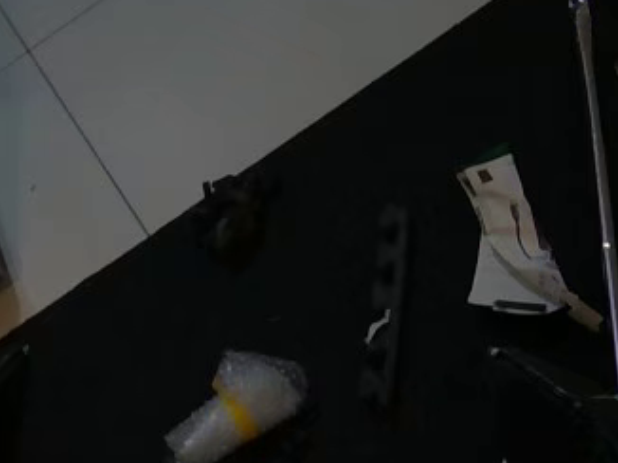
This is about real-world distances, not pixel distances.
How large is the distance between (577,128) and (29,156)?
0.627 metres

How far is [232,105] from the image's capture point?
0.880 meters

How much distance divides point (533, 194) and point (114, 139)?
0.484 metres

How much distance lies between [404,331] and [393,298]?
29 millimetres

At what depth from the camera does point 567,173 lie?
2.292ft

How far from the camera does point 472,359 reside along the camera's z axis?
0.624 m

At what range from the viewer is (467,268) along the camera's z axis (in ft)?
2.202

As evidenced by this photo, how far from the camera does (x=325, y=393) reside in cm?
63.8

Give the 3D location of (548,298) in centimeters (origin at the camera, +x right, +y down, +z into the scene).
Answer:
(18.5, 5.3, 61.1)

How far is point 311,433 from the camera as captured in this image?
62.1cm

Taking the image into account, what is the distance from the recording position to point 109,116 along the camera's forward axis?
0.925 m

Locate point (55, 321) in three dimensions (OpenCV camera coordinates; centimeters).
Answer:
(-26.7, 9.5, 76.7)

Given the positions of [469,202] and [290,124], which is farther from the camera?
[290,124]

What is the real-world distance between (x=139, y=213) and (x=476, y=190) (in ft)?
1.203

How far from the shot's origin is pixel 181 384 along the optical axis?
2.224 ft

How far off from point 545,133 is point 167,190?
388mm

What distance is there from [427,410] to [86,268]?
40.3 cm

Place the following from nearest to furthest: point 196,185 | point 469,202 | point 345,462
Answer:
point 345,462 → point 469,202 → point 196,185

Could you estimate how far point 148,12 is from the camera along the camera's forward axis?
3.333 ft

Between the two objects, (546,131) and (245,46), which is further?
(245,46)

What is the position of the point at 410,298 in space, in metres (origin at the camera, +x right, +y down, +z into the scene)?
(0.087, 0.059, 0.668)

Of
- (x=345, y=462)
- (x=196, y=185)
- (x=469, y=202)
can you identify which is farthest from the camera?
(x=196, y=185)
